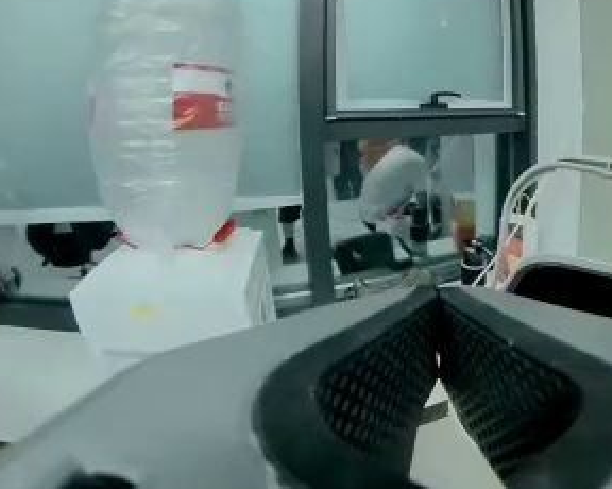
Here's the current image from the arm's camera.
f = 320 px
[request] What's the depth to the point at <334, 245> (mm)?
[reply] 1417 millimetres
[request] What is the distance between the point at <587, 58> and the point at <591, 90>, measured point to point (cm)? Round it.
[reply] 13 centimetres
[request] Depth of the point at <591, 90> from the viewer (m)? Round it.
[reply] 0.71 metres
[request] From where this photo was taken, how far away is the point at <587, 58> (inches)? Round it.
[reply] 27 inches
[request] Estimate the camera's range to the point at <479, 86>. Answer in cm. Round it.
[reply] 105 centimetres
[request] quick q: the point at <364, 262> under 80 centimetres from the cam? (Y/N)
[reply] N
